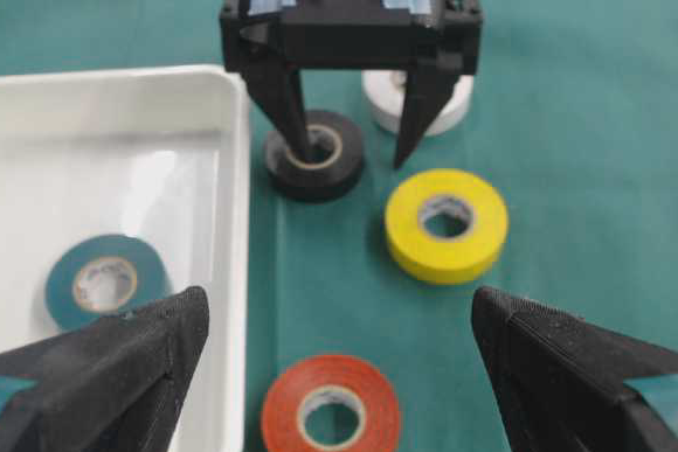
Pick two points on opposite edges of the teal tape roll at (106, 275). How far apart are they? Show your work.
Real size ≈ 7.0 cm
Opposite edges: (46, 297), (158, 256)
Size in the image = √((158 − 46)² + (297 − 256)²) = 119 px
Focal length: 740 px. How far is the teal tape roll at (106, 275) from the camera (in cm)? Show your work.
Distance from the camera = focal length × real size ÷ size in the image = 740 × 7.0 ÷ 119 = 43.5 cm
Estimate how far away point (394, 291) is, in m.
0.460
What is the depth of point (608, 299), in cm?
45.2
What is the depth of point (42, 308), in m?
0.458
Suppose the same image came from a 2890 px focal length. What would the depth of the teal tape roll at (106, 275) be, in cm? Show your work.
Distance from the camera = focal length × real size ÷ size in the image = 2890 × 7.0 ÷ 119 = 170.0 cm
